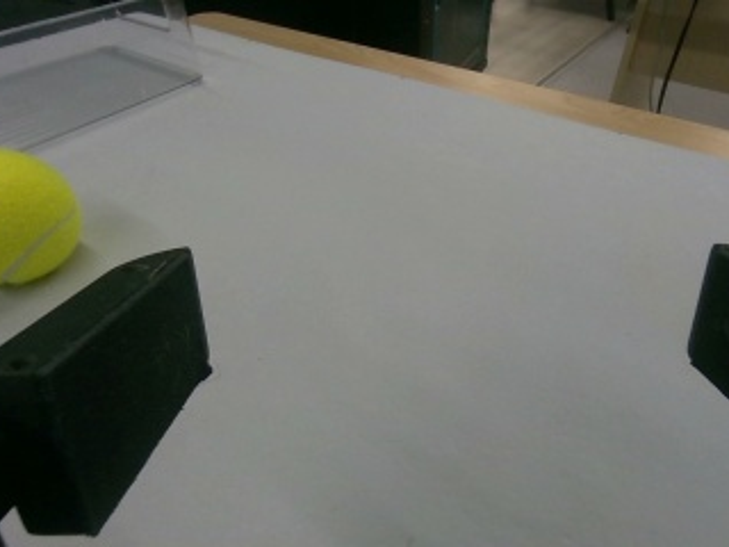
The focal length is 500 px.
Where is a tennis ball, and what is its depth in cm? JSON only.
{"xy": [5, 210], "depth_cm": 22.3}
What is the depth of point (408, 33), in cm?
157.5
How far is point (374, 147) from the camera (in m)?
0.364
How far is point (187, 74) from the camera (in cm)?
43.5
